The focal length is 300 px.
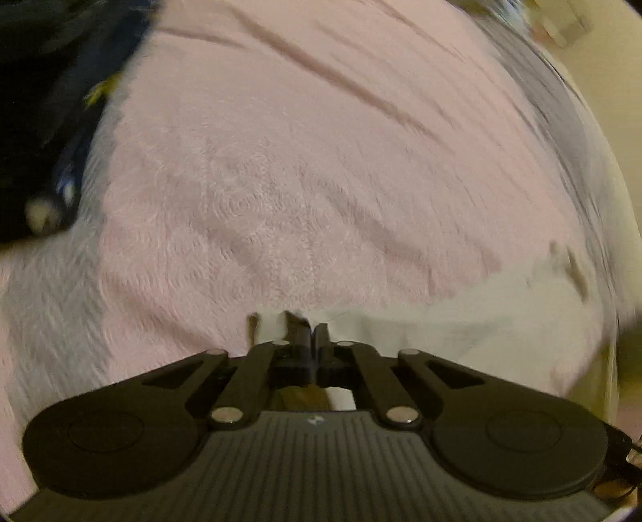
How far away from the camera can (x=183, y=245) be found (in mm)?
214

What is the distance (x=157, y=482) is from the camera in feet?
0.122

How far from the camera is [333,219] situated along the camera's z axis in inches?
10.25

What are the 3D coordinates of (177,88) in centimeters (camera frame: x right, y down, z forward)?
(-16.1, -19.8, 26.6)

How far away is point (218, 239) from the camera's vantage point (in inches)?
8.84

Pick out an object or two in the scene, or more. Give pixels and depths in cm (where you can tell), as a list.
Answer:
- cream garment (461, 321)
- pink blanket (280, 192): 25.6 cm

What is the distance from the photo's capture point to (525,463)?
3.8 cm

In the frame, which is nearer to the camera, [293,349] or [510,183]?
[293,349]

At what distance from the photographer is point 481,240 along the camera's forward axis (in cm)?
30.1

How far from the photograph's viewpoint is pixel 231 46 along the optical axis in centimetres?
31.5

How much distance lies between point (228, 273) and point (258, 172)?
0.326 ft

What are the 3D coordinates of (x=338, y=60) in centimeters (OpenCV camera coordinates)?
(2.5, -29.2, 35.7)

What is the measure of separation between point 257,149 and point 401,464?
27.6cm

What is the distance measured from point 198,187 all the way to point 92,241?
102mm

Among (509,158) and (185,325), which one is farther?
(509,158)

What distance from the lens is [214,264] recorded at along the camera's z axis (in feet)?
0.710

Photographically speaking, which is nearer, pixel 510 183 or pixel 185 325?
pixel 185 325
